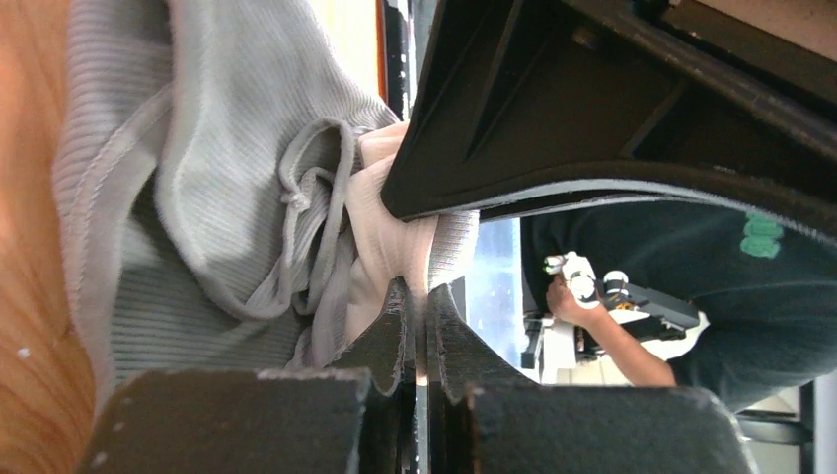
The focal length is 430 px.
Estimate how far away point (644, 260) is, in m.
0.834
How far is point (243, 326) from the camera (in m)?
0.119
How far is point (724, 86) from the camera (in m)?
0.064
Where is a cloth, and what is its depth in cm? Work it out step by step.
Position in the image: (219, 116)
Edges: (57, 203), (342, 203)
Size in the image = 342 − 57 = 285 px
Real size ≈ 7.5 cm
Depth = focal length × real size / size in the image = 430 × 7.5 / 285 = 11.3 cm
